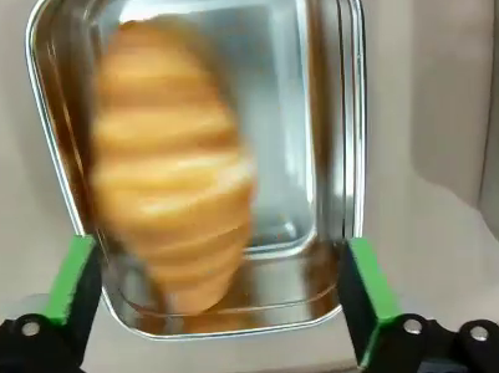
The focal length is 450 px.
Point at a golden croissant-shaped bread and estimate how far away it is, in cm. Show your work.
Pixel: (172, 182)
Endpoints: (94, 166), (253, 169)
Apparent span = √((253 − 94)² + (169 − 166)²) = 159 px
Real span ≈ 6.8 cm
Depth = focal length × real span ÷ apparent span = 450 × 6.8 ÷ 159 = 19.2 cm
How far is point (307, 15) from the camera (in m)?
0.201
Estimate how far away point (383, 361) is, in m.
0.081
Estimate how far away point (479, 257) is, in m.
0.273
